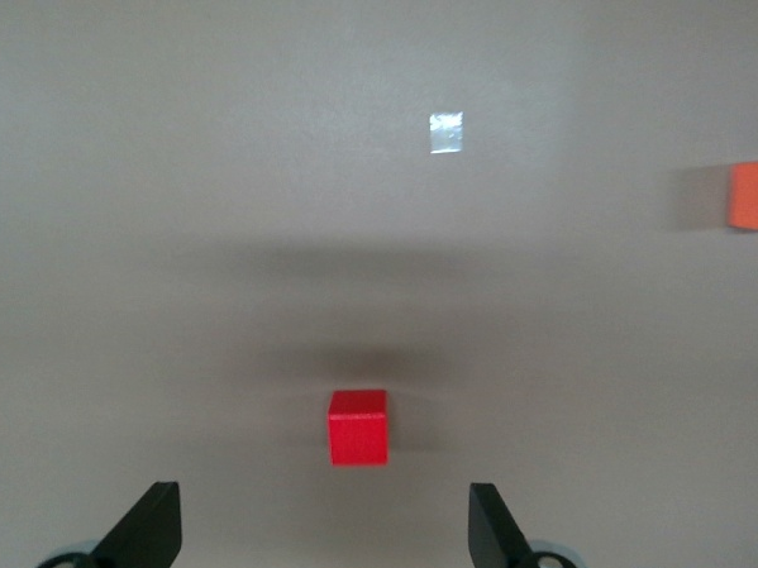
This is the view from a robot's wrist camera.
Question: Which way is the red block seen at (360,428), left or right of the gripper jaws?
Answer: right

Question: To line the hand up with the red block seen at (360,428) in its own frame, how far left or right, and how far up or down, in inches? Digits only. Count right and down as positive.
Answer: (0.5, 2.2)

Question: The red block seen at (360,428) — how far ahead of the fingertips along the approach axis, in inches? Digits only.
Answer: 9.3

